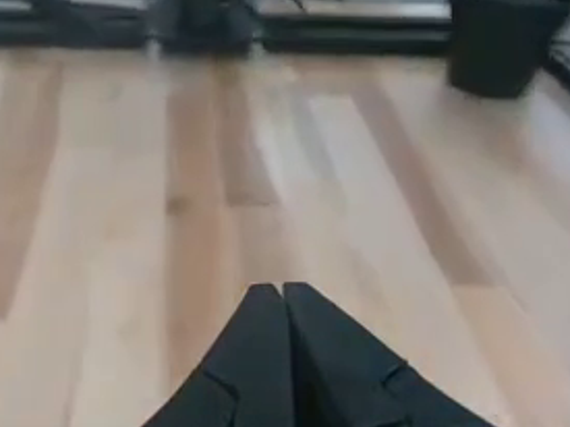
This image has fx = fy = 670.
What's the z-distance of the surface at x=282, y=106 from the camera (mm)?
Approximately 611 millimetres.

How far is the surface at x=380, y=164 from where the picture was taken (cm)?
Approximately 54.1 centimetres.

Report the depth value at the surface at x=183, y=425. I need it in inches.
Approximately 2.4 inches.

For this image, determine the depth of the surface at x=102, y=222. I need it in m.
Approximately 0.443 metres.

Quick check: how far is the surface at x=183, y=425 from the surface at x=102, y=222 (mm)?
Approximately 399 millimetres.

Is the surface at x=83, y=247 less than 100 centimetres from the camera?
Yes.

